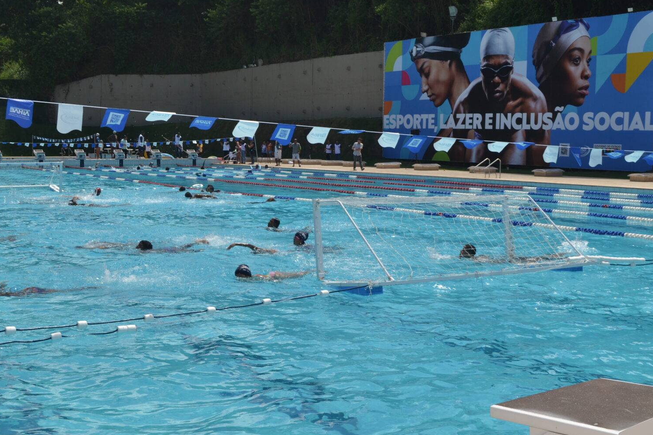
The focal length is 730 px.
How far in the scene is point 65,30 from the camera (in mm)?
43563

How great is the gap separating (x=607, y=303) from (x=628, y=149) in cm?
1537

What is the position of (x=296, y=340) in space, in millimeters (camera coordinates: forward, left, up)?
(6758, 282, -1147)

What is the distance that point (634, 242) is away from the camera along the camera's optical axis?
1181 cm

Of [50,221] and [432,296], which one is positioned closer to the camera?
[432,296]

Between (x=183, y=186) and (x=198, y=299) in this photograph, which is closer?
(x=198, y=299)

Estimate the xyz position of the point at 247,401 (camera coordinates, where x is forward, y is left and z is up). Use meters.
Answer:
(5.21, 0.57, -1.32)

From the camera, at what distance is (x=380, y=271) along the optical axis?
31.8 feet

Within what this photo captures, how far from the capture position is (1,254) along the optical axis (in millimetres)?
10788

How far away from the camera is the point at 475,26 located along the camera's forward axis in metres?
29.8

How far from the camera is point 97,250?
11.0 m

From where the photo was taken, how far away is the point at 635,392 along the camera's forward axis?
182 cm

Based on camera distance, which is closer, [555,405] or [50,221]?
[555,405]

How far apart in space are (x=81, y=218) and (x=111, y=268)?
5.50 m

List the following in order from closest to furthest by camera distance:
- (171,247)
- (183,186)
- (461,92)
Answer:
(171,247) < (183,186) < (461,92)

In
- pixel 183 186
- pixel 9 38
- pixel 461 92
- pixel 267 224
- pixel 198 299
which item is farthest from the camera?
pixel 9 38

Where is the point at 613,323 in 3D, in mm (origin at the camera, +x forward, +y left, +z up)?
(7207, -2847, -1053)

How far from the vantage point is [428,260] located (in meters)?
10.4

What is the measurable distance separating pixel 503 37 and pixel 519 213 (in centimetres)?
1191

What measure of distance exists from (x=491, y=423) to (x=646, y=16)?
19861mm

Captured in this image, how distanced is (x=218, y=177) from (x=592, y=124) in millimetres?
12144

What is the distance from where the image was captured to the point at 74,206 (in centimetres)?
1664

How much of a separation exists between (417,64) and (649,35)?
30.2 feet
